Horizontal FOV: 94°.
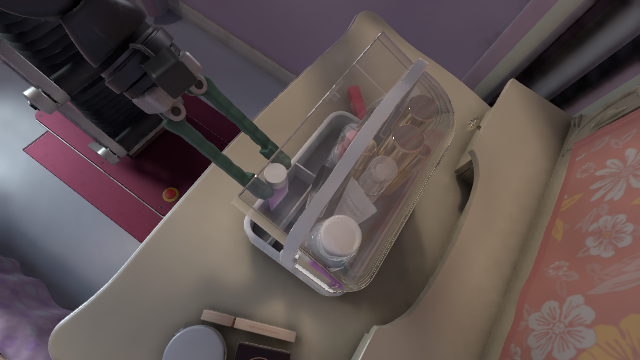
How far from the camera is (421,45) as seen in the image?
0.911 m

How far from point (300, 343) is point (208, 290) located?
150 mm

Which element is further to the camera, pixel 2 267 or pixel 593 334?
pixel 2 267

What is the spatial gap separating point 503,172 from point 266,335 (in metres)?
0.419

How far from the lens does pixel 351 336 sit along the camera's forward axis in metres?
0.428

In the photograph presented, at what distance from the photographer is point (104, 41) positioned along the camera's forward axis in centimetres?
22.1

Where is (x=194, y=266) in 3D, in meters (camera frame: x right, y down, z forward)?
(-0.183, 0.126, 0.437)

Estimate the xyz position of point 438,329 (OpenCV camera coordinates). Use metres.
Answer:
(0.144, 0.181, 0.364)

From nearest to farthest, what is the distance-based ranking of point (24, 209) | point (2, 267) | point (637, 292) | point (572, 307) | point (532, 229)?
1. point (637, 292)
2. point (572, 307)
3. point (532, 229)
4. point (2, 267)
5. point (24, 209)

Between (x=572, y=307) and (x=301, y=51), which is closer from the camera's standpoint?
(x=572, y=307)

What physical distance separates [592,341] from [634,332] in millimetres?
32

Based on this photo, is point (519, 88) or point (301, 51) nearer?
point (519, 88)

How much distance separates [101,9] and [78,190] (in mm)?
1017

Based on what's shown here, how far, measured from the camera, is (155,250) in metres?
0.438

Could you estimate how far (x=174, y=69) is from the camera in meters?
0.205

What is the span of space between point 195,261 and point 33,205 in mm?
1149

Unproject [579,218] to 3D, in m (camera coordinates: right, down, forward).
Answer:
(0.305, 0.045, 0.352)

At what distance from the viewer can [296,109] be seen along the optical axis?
0.557 meters

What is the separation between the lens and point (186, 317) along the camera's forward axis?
0.412 meters

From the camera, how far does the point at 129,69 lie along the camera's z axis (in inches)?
9.31

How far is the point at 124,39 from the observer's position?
230 mm

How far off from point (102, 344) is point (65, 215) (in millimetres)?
1023

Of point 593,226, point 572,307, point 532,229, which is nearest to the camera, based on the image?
point 572,307
